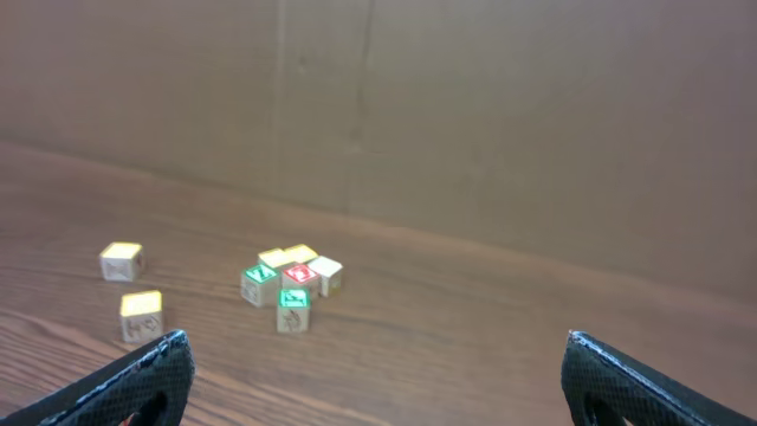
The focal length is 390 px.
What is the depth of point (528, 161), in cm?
59.5
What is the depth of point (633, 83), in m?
0.532
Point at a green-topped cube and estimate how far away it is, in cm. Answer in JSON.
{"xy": [261, 278], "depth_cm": 41.0}
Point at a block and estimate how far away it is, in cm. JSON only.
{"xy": [140, 305], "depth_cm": 34.4}
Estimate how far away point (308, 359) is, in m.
0.355
